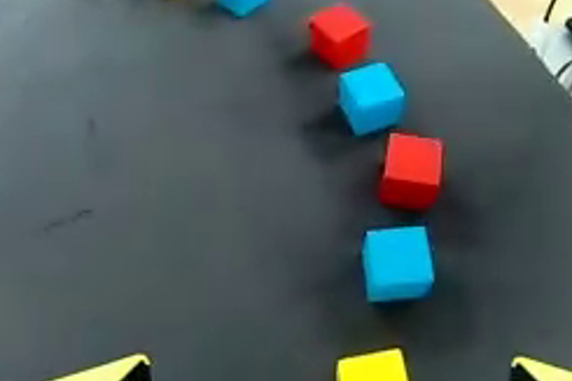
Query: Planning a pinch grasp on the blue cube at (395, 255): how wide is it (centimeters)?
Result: About 3.3 cm, judging by the image.
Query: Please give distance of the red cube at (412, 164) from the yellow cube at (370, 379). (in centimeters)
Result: approx 11.9 cm
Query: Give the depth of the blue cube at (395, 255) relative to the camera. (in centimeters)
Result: 24.3 cm, roughly.
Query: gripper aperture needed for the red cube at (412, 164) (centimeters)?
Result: 3.2 cm wide.
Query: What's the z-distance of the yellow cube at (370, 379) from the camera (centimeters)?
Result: Its depth is about 21.3 cm.
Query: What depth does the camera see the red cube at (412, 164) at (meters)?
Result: It's 0.270 m away.
